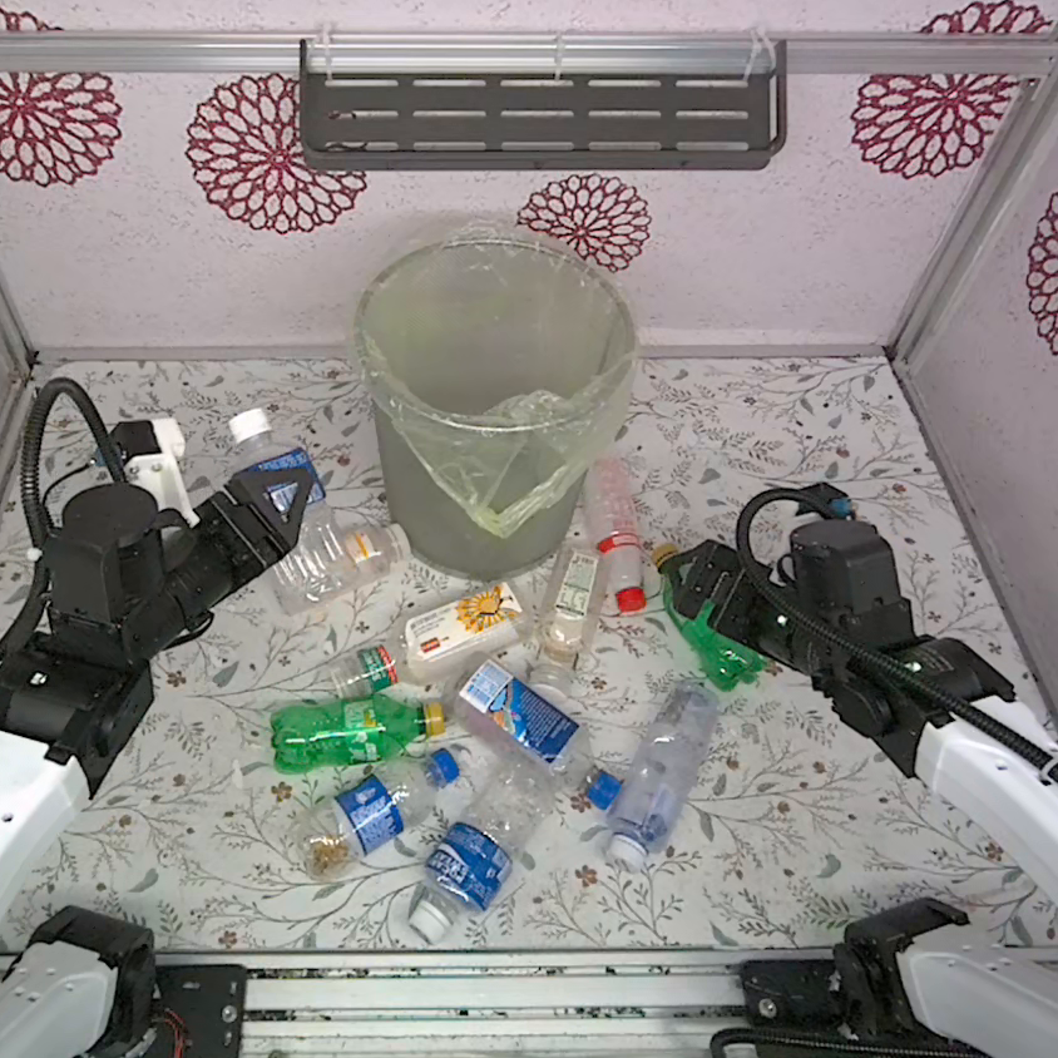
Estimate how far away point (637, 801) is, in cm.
85.5
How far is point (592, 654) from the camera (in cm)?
96.3
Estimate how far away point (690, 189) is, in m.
1.10
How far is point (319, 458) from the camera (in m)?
1.13
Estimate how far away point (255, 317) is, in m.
1.23
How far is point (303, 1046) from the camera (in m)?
0.74
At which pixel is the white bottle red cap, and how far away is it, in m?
(611, 500), 1.020 m
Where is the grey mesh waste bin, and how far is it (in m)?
(497, 390), 0.809 m
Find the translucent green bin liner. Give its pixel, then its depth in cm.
(475, 344), 97.2 cm
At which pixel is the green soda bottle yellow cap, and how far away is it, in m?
(369, 727), 0.856 m
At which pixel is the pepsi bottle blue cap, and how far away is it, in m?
(366, 815), 0.805 m
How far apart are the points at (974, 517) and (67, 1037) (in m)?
1.08
